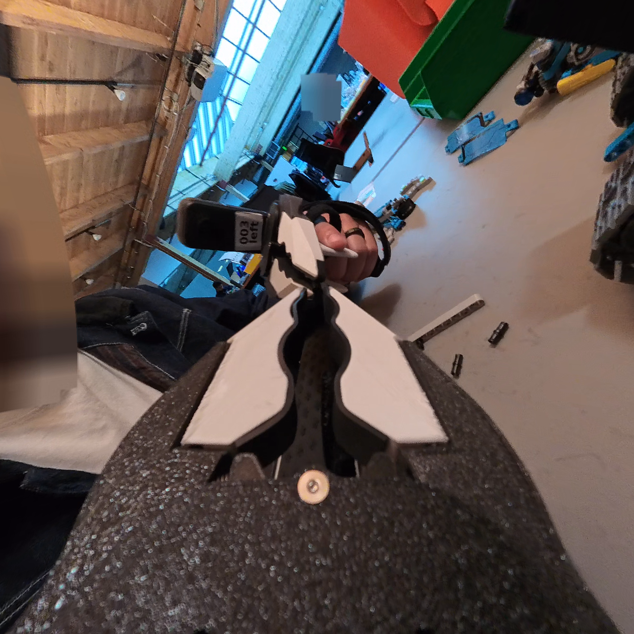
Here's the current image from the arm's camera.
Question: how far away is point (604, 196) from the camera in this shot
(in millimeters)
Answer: 127 millimeters

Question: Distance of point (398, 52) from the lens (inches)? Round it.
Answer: 23 inches

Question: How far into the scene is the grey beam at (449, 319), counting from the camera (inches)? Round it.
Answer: 9 inches

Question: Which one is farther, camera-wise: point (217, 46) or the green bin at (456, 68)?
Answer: point (217, 46)

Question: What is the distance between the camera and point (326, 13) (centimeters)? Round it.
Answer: 484 centimeters

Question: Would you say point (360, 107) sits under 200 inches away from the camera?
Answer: yep

